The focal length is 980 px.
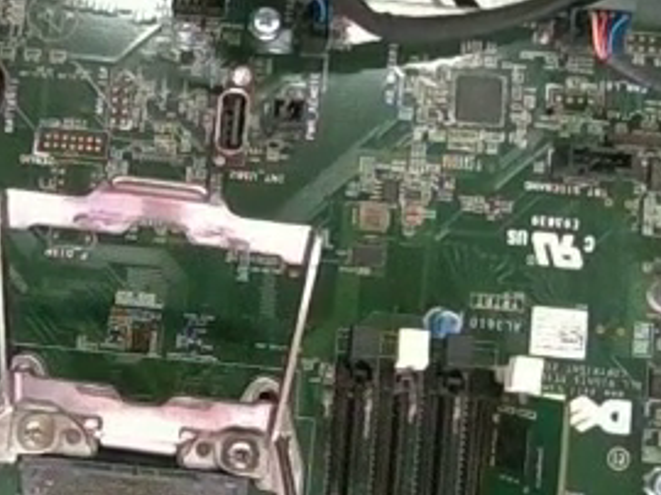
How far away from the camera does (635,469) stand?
23.5cm

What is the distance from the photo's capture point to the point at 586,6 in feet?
0.775

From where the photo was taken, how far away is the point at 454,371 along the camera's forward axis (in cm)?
21.8

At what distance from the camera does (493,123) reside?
0.237 m

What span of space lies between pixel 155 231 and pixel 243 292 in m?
0.025

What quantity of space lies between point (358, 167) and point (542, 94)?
4.7 cm

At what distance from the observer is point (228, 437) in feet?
0.705

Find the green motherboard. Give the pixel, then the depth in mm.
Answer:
[500,182], 237 mm

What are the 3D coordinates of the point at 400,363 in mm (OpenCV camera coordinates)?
(14, 25, 212)

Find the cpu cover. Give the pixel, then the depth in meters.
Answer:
[153,211], 0.222 meters

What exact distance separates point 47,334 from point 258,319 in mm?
49

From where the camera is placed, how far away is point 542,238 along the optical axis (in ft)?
0.777

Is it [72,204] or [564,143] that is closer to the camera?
[72,204]

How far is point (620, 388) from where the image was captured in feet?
0.776

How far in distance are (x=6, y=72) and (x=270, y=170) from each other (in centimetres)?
6.7

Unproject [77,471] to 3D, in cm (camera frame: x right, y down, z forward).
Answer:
(-5.7, 5.0, 21.2)

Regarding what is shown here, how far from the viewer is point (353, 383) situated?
0.222 metres
